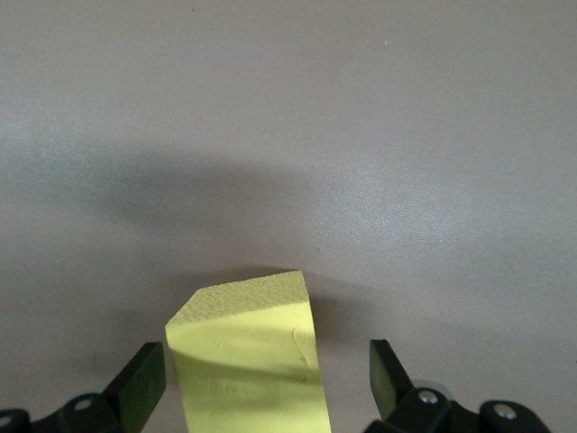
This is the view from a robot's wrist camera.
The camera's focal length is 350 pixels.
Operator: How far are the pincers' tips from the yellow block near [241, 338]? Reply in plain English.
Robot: The yellow block near [241, 338] lies roughly 2.8 cm from the fingertips.
